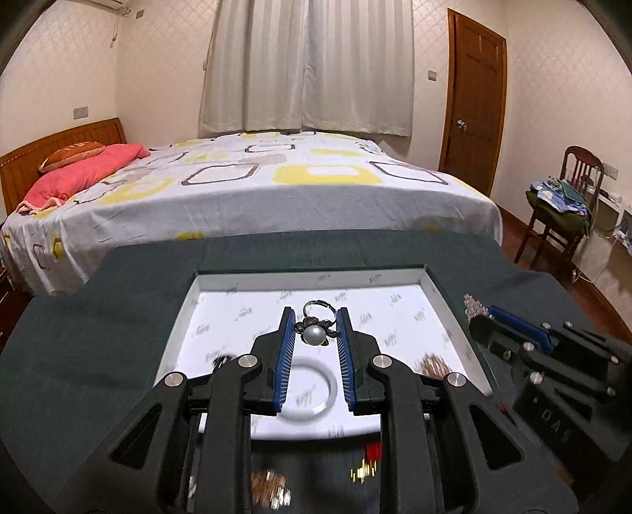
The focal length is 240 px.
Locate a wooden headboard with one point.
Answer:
(59, 138)

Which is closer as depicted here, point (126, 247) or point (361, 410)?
point (361, 410)

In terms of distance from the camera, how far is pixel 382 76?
143.8 centimetres

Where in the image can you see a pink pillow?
(79, 169)

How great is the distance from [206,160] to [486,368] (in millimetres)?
1014

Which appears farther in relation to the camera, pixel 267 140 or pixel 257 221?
pixel 267 140

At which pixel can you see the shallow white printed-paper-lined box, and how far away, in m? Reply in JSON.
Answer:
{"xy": [308, 277], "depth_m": 0.321}

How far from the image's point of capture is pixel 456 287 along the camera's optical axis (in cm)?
34.2

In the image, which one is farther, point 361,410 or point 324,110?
point 324,110

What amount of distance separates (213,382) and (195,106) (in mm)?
2064

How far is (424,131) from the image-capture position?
1.763 m

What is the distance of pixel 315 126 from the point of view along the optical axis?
163.7 centimetres

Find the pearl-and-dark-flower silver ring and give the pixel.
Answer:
(315, 330)

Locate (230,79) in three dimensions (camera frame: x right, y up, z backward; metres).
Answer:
(-0.626, 1.286, -1.364)

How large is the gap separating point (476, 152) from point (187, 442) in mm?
2665

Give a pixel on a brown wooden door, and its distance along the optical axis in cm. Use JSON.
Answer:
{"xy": [474, 99], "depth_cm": 156.0}

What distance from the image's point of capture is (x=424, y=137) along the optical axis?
179.8 centimetres

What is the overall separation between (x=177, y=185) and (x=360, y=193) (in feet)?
1.568

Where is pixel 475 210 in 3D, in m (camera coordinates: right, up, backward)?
(0.430, 0.120, -0.551)

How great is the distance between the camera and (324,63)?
1355 mm

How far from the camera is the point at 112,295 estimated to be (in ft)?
0.957

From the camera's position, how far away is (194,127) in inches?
61.66
